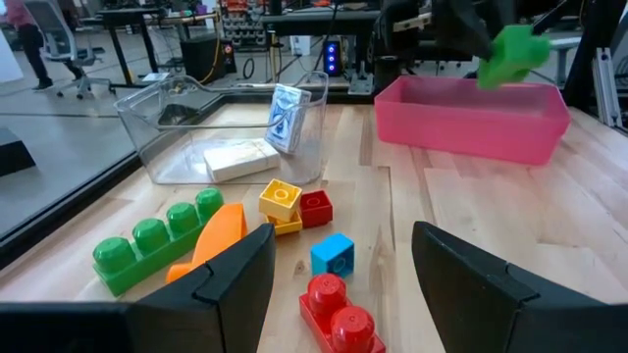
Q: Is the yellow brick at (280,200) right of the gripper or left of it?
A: The yellow brick at (280,200)? left.
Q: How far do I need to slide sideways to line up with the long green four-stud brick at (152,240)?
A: Approximately 15.3cm left.
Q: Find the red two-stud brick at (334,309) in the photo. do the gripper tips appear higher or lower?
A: The gripper tips are higher in the photo.
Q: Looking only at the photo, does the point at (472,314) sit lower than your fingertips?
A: Yep.
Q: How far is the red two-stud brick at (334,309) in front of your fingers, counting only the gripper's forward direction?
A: 7.0cm forward.
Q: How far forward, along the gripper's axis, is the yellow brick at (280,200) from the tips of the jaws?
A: The yellow brick at (280,200) is 17.7cm ahead.
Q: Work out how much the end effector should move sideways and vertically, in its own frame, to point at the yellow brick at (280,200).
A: Move 4.5cm left and 6.5cm down.
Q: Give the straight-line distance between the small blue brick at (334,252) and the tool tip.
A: It's 14.3cm.
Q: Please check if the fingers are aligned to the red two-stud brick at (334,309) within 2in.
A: Nope.
